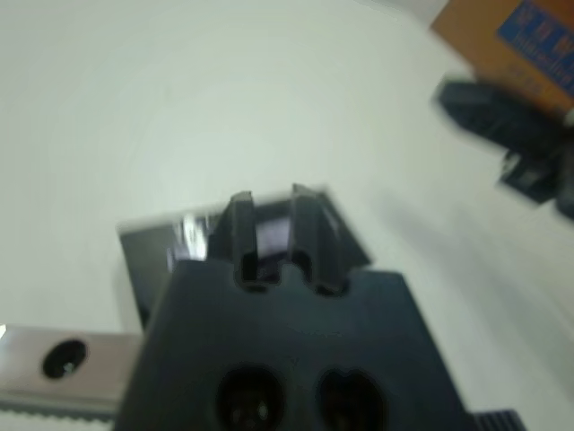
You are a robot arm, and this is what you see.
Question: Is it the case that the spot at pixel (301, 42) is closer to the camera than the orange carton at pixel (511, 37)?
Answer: Yes

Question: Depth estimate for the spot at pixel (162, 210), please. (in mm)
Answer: 154 millimetres

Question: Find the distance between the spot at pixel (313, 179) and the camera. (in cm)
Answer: 22.2 centimetres

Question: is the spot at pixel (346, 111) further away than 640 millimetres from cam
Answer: No

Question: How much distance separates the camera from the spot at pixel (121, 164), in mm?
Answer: 161 millimetres

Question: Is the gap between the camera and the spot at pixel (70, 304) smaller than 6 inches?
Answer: Yes

